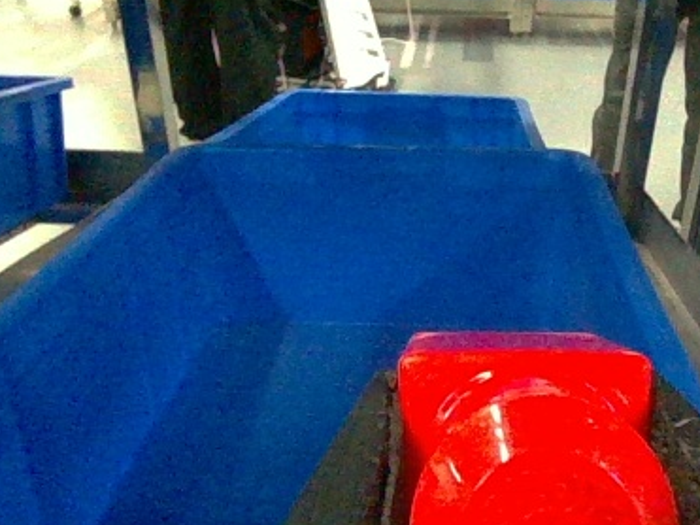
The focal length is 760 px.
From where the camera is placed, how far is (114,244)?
49.3 centimetres

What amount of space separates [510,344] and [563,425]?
18mm

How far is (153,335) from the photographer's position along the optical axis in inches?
21.74

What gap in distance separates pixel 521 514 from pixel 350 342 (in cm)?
58.4

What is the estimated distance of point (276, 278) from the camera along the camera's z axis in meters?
0.67

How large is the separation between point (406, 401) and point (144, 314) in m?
0.47

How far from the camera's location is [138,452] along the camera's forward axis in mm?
534

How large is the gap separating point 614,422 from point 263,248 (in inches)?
23.46

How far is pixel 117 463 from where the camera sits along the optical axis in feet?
1.66

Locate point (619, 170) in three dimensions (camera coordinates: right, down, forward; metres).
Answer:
(0.355, -0.120, 0.964)

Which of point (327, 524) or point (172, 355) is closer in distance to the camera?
point (327, 524)

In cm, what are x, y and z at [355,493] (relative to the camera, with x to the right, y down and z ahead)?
(0.1, 2.1, 7.3)

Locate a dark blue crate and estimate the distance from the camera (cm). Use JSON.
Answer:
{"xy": [183, 361], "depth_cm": 61.1}

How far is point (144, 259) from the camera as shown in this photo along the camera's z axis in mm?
536

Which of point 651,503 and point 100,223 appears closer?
point 651,503

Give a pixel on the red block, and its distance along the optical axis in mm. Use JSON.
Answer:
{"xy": [538, 493], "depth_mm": 71}

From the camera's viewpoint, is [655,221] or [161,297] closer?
[161,297]

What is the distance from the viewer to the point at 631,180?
37.77 inches

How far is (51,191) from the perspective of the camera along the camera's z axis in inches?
44.67
